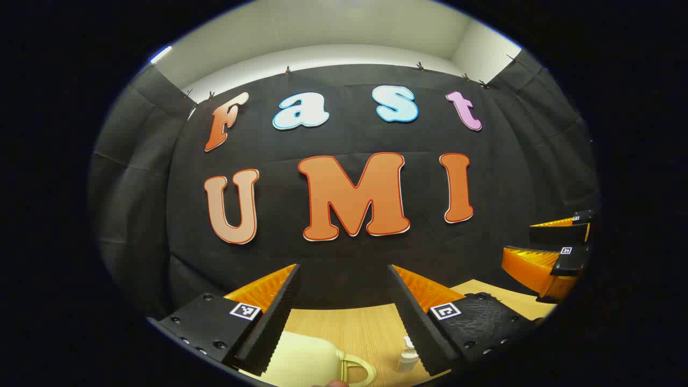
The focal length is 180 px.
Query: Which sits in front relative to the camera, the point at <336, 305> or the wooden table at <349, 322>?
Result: The wooden table at <349, 322>.
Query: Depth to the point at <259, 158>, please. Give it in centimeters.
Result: About 63.6 cm.
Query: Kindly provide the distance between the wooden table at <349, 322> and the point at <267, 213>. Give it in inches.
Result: About 24.2 in.
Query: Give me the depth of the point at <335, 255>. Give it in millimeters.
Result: About 628 mm.
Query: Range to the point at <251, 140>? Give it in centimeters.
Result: About 63.9 cm.
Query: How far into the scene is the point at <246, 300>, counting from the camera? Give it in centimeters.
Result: About 7.2 cm.
